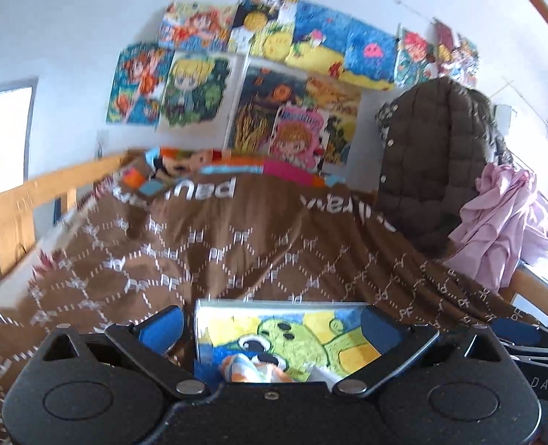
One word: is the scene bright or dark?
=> Bright
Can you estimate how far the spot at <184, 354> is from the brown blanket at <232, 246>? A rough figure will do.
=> 0.30 meters
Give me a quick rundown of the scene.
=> The view is over a brown patterned blanket spread across what looks like a bed, with a colorful cartoon-print box in front holding some crumpled fabric. Bright cartoon-style pictures hang on the pale wall behind, and there's a dark quilted item and a pink cloth on the right. Black gripper parts fill the bottom corners.
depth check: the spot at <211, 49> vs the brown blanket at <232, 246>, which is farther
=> The spot at <211, 49>
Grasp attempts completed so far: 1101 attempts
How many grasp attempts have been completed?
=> 1101 grasp attempts have been completed.
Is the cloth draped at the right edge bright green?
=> No, it's a pale pink or mauve.
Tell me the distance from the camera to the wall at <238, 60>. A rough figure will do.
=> 1.00 meters
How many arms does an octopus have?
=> Eight arms
